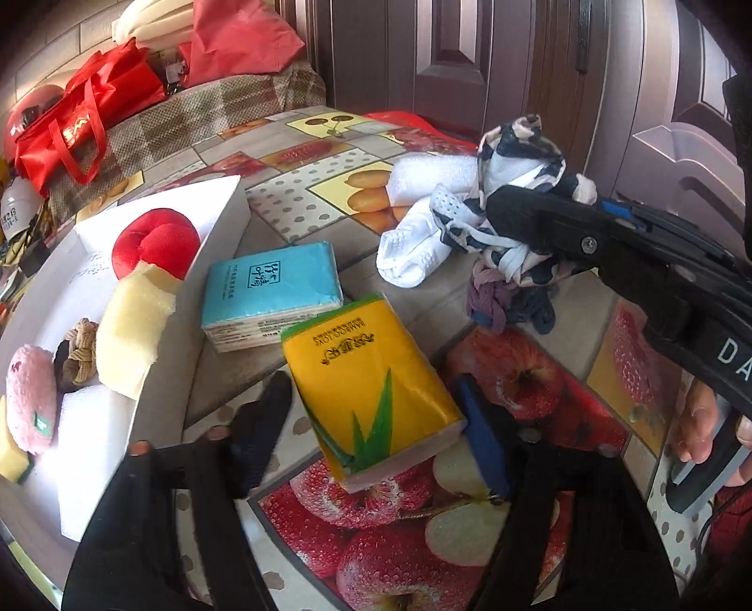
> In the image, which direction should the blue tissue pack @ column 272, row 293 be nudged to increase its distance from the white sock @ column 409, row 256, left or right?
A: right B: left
B
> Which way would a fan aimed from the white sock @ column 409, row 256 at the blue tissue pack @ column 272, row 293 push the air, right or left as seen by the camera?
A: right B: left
B
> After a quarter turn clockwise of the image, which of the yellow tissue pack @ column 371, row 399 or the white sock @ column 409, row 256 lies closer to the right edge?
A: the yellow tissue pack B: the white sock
B
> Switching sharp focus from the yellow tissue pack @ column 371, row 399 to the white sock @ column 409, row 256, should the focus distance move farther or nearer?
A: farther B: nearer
A
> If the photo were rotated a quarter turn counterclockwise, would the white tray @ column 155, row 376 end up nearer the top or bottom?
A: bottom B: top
A
